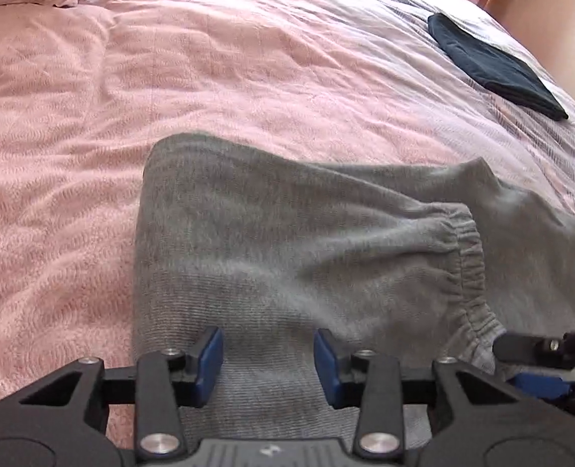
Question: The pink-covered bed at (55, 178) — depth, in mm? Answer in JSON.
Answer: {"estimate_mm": 252}

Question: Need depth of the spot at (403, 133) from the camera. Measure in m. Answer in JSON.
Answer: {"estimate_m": 0.404}

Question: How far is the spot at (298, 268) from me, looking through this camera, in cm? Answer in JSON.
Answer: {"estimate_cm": 21.1}

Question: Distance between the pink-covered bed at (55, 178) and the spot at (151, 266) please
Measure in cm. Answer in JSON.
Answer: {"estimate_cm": 14.6}

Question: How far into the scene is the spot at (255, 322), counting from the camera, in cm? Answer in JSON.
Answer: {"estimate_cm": 18.0}

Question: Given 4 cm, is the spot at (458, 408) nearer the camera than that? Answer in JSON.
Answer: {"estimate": false}

